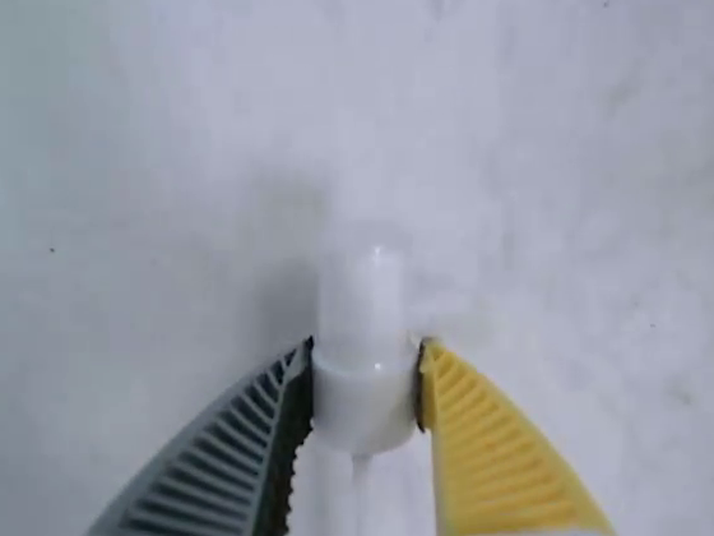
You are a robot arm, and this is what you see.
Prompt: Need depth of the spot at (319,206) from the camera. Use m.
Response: The z-distance from the camera to the spot at (319,206) is 0.139 m.

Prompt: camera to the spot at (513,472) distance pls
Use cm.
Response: The camera sees the spot at (513,472) at a depth of 9.1 cm.

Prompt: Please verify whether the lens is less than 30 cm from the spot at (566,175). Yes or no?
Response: yes

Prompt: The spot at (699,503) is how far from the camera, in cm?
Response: From the lens, the spot at (699,503) is about 13.8 cm away.

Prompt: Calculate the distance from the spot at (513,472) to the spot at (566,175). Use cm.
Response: The segment joining the spot at (513,472) and the spot at (566,175) has a length of 7.2 cm.

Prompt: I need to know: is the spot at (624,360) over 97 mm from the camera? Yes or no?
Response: yes

